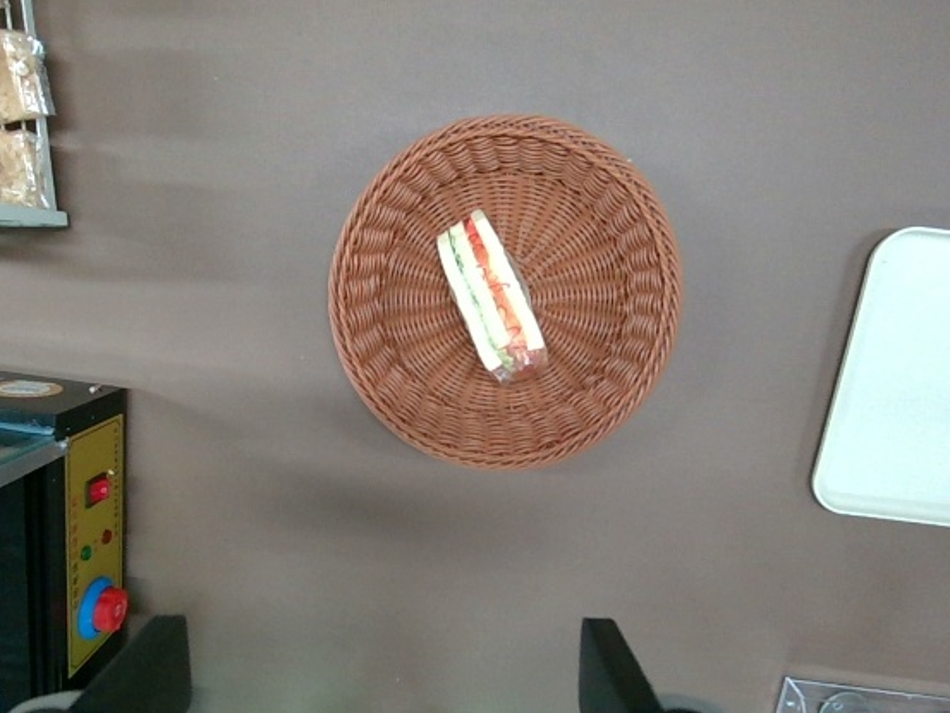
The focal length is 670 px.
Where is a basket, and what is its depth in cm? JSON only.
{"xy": [581, 224], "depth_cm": 57.6}
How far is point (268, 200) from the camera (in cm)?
60.2
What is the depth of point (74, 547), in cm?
58.3
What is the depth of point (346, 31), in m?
0.566
